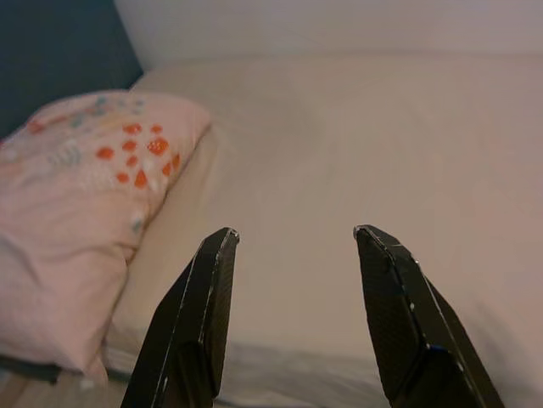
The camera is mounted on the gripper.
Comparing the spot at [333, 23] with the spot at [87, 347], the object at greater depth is the spot at [333, 23].
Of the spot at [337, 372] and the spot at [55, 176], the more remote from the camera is the spot at [55, 176].
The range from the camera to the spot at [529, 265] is 47.1 centimetres.
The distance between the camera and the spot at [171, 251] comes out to 59.1 centimetres.
